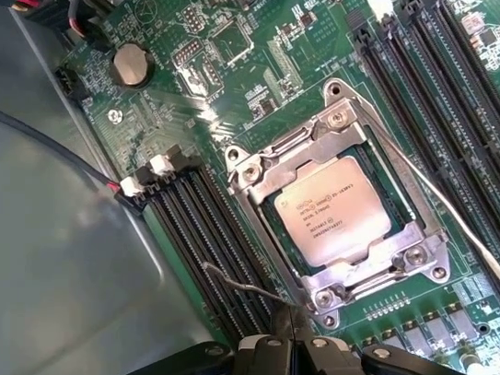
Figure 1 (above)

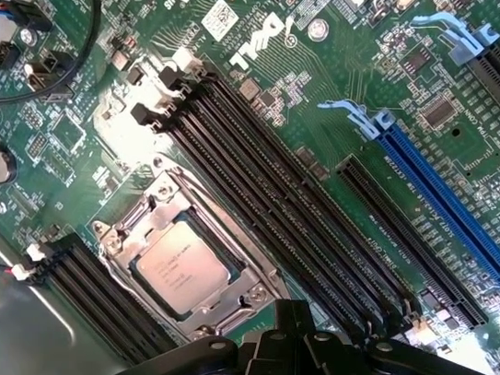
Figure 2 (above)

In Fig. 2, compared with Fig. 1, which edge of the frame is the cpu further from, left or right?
Right.
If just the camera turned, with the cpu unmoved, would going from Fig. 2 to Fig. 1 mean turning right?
No.
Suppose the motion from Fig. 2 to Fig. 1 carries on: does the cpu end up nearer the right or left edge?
Right.
